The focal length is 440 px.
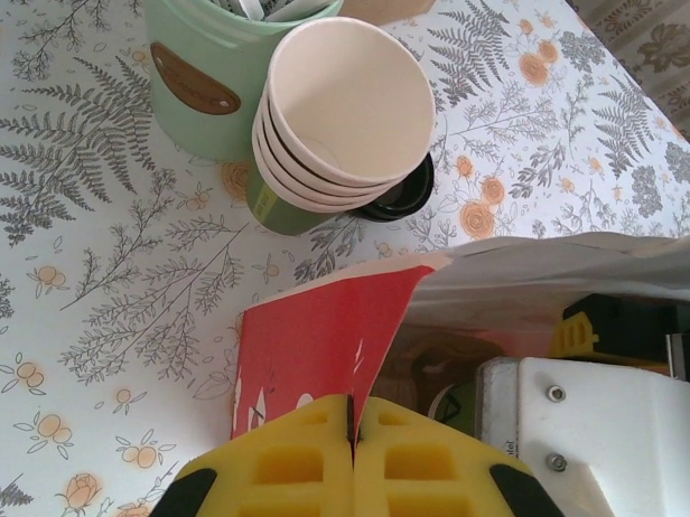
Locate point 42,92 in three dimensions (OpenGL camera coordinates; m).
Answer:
(-0.215, 0.118, -0.307)

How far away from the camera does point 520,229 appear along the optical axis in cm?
44.1

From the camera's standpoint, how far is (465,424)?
247 millimetres

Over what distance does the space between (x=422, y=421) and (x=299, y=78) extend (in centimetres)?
21.3

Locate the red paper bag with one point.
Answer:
(307,354)

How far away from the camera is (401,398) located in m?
0.32

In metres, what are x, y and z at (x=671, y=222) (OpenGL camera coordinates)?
(0.403, 0.045, -0.533)

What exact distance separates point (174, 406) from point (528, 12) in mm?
568

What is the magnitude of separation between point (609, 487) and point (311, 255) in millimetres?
260

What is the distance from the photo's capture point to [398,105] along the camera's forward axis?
24.0cm

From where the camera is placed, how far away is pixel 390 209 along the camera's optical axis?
352mm

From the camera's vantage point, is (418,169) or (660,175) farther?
(660,175)

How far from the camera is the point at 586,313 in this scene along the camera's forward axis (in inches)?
7.89

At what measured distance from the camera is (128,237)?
307 millimetres

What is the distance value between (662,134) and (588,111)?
131 millimetres

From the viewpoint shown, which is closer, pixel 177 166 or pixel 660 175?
pixel 177 166

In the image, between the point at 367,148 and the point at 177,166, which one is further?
the point at 177,166

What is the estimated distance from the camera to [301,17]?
226 mm
